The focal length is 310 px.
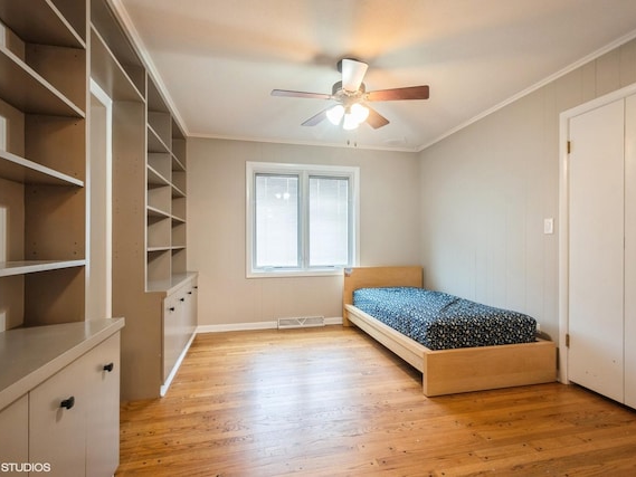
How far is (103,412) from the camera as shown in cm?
129

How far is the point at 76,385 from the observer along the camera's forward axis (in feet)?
3.59

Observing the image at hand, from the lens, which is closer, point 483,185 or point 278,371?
point 278,371

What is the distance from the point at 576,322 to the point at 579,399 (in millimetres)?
550

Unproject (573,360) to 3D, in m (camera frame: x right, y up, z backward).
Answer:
(2.00, -0.95, -2.43)

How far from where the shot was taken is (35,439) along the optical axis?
0.89m

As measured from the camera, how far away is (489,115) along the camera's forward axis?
320 centimetres

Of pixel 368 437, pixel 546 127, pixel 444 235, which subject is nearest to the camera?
pixel 368 437

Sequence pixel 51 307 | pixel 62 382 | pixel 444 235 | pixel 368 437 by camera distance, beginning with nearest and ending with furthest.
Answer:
pixel 62 382 → pixel 51 307 → pixel 368 437 → pixel 444 235

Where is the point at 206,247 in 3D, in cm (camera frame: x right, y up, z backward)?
(-141, -11, -389)

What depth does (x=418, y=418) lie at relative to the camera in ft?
6.59

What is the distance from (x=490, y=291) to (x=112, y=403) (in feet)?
10.8

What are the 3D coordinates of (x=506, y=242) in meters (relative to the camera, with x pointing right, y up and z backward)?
(1.83, -0.04, -3.01)

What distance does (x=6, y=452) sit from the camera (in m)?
0.78

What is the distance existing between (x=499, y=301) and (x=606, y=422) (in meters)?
1.26

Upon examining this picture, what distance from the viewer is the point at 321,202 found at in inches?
169

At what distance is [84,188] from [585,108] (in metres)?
3.27

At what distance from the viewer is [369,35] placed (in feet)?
6.52

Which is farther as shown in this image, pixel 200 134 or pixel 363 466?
pixel 200 134

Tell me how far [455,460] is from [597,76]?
8.97ft

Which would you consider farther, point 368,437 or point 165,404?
point 165,404

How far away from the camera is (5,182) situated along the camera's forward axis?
1.28 m

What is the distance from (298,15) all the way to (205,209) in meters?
2.62
